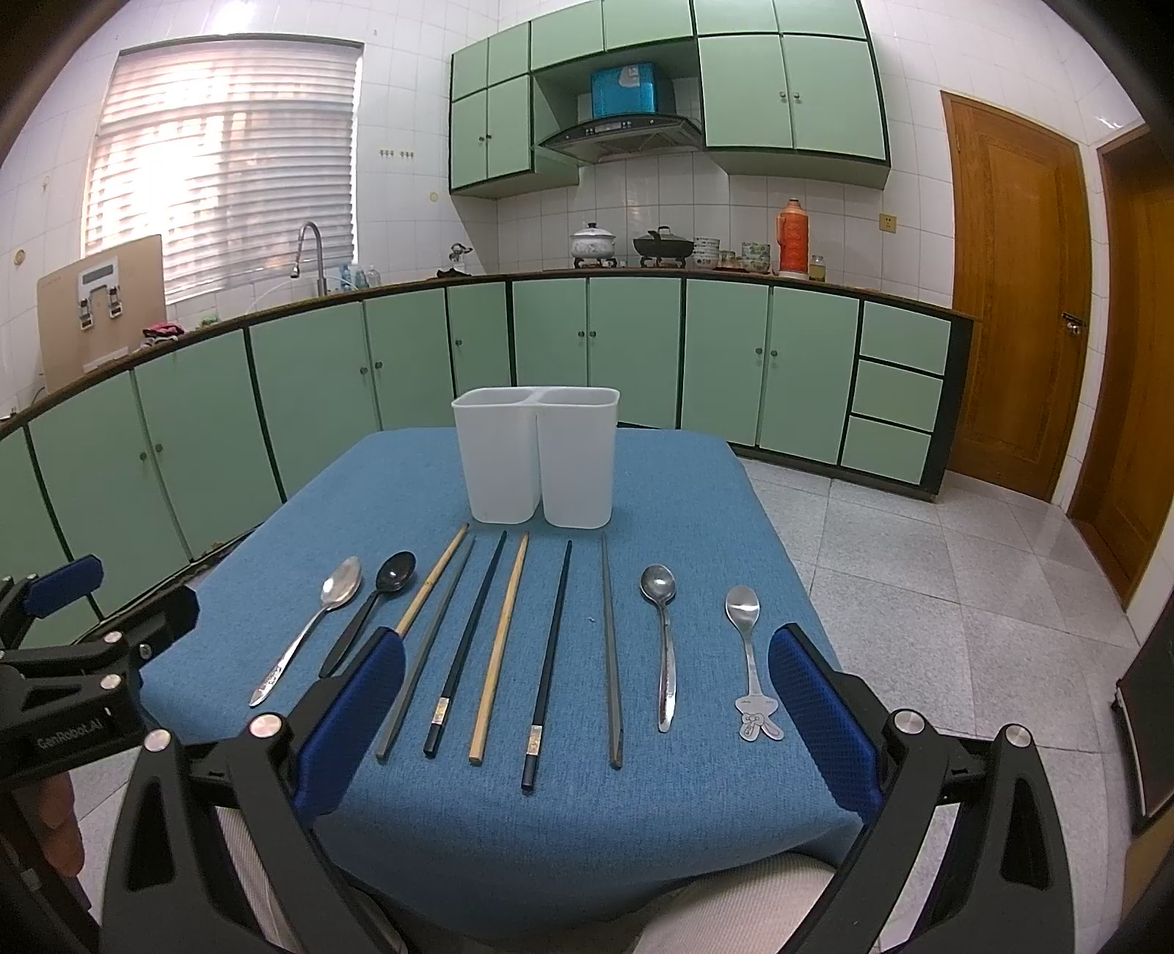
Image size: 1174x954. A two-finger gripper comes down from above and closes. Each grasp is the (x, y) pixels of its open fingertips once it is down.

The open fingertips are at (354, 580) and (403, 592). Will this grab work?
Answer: No

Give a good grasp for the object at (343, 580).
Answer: [[319, 586], [367, 597]]

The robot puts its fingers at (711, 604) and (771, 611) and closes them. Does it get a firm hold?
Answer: Yes

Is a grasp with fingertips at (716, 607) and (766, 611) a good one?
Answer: Yes

